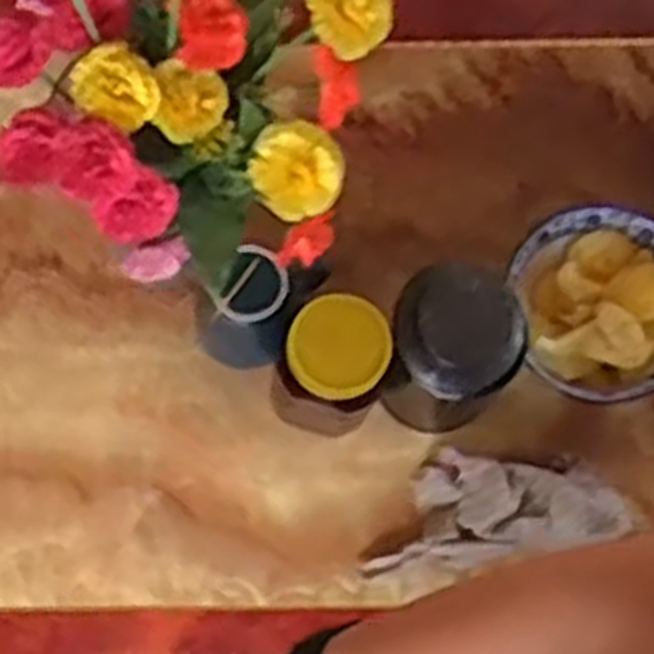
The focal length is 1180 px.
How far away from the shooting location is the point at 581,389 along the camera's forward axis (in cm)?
93.8

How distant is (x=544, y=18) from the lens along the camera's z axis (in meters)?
1.146

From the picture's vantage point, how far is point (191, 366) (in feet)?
3.274

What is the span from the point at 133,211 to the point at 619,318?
42.5 centimetres

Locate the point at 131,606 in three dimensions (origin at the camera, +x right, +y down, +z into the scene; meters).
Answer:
(-0.157, 0.225, 0.925)

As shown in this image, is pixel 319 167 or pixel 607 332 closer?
pixel 319 167

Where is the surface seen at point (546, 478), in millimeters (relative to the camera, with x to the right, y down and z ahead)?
(173, 121, 948)

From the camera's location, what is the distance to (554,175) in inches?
42.14

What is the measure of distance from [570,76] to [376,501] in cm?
42.5

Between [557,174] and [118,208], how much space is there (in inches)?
19.80

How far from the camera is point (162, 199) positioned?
0.695 meters

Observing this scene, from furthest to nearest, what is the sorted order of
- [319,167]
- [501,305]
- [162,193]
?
1. [501,305]
2. [162,193]
3. [319,167]

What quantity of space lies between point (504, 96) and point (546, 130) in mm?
48

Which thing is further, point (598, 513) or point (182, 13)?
point (598, 513)

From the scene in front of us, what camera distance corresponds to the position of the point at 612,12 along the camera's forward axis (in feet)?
3.787

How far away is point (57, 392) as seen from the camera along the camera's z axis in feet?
3.199

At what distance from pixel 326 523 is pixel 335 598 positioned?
62 mm

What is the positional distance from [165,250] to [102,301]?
296 mm

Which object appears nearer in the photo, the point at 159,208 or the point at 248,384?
the point at 159,208

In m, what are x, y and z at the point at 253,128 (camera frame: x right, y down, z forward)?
(-0.044, -0.114, 0.697)

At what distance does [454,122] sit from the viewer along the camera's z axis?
3.511 ft

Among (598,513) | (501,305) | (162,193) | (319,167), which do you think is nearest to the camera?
(319,167)

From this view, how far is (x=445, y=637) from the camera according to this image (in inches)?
18.63
